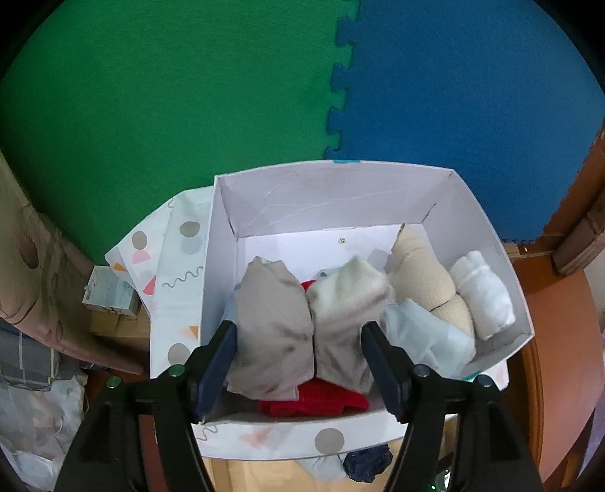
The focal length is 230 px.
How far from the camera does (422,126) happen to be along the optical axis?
0.315m

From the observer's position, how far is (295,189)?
25.4cm

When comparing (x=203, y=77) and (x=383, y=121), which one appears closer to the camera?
(x=203, y=77)

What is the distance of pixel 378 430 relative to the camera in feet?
0.613

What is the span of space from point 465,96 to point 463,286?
0.337m

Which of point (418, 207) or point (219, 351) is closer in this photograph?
point (219, 351)

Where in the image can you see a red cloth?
(314,401)

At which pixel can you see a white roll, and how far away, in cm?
(480,295), 17.4 cm

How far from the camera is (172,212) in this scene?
1.034ft

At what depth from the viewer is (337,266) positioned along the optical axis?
0.971ft

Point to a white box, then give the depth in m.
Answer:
[333,197], 0.271 m

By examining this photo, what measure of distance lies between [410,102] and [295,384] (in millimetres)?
402

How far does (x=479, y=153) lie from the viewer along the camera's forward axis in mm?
344

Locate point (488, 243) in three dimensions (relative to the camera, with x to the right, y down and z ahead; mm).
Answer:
(217, -19, 201)

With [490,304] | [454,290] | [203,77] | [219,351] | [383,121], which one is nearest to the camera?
[219,351]

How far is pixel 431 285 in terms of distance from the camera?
0.652 feet

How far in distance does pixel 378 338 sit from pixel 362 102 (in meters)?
0.340

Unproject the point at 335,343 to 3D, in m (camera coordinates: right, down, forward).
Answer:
(0.019, 0.044, 0.115)

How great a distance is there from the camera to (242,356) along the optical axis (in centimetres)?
10.9

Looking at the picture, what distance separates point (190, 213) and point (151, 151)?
0.143m
